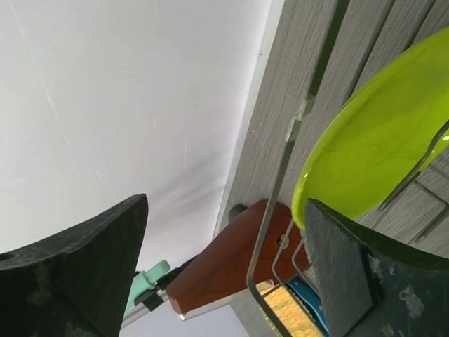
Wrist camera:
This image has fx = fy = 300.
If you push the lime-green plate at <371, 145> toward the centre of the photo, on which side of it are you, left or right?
right
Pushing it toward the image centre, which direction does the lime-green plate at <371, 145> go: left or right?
left
